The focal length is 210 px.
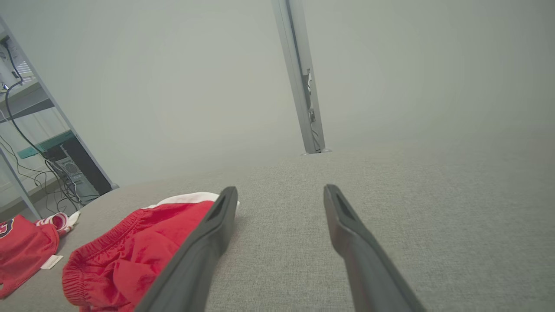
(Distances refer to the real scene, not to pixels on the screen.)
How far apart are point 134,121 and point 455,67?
1.052m

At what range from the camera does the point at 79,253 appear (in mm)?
227

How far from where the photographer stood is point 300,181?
0.349 meters

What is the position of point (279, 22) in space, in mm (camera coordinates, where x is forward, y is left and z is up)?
(567, -4, 411)

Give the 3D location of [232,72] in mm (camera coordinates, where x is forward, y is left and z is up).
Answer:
(656, 139, 316)

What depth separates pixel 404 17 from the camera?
1.650 ft

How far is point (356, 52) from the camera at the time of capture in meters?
0.565

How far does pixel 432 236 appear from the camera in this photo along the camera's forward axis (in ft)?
0.670

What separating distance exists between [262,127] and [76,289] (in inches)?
24.28

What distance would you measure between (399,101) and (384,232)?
20.66 inches

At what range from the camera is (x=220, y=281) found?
0.729 feet

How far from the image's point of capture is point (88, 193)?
1496 millimetres

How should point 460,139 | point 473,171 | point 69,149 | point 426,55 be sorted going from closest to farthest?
point 473,171 → point 460,139 → point 426,55 → point 69,149

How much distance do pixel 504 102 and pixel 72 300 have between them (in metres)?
0.939

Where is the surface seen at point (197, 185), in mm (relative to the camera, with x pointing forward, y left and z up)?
(442, 167, -23)

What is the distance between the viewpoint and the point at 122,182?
3.308 ft

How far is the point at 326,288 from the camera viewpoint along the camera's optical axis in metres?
0.188

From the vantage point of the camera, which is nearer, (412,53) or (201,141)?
(412,53)

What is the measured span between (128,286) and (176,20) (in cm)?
71.0

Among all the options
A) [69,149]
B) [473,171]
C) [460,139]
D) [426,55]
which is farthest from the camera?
[69,149]

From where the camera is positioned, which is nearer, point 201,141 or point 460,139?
point 460,139

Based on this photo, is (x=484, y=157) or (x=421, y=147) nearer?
(x=484, y=157)

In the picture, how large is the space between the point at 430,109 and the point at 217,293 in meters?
0.698
